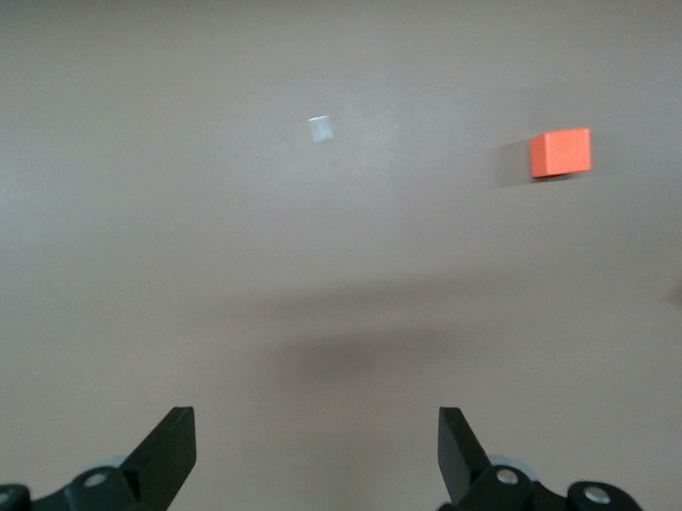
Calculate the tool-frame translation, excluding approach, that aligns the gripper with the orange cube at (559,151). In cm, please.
You'd move 25.8 cm right and 16.0 cm up.
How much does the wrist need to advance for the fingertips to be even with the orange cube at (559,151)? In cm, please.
Around 32.4 cm to go.
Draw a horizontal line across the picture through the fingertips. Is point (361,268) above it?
Yes.
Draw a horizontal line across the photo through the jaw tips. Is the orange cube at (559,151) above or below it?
In the photo, the orange cube at (559,151) is above the jaw tips.
